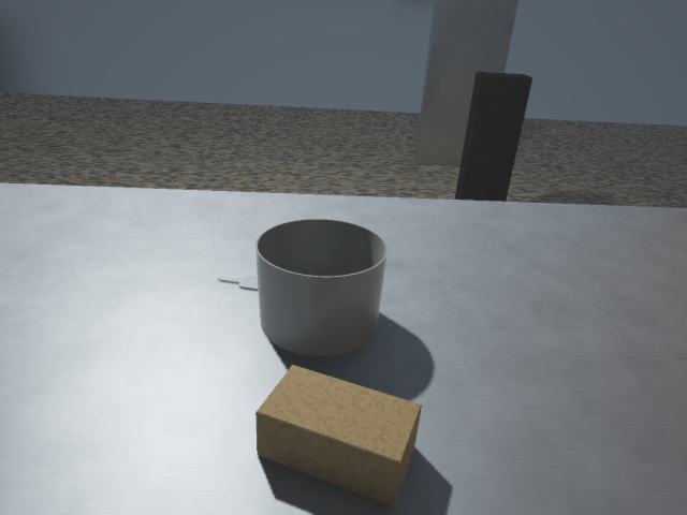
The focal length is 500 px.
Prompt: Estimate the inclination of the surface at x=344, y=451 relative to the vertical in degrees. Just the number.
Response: 0

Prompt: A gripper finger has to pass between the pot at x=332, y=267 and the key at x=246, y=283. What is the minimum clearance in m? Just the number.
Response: 0.03

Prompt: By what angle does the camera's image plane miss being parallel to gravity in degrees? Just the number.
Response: 27

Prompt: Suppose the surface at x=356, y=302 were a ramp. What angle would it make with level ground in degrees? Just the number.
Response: 88

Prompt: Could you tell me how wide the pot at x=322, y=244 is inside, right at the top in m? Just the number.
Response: 0.13

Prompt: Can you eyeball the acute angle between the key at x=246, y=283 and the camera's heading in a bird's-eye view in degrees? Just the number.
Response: 82

